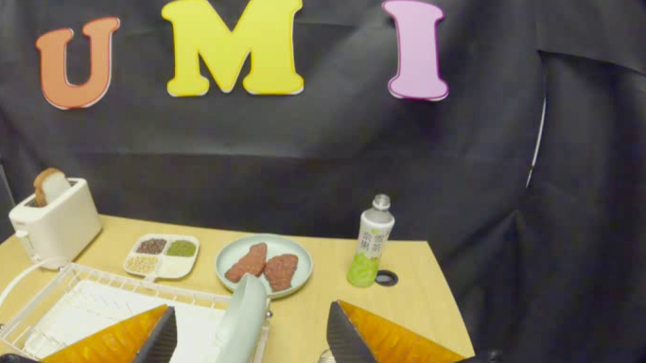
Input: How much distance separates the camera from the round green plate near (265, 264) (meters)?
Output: 0.625 meters
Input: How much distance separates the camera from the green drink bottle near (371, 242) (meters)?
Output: 0.554 meters
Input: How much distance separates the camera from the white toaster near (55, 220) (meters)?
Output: 0.456 meters
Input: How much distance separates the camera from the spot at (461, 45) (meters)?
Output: 0.674 meters
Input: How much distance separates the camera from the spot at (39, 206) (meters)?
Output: 0.456 meters
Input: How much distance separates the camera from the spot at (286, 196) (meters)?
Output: 0.845 meters
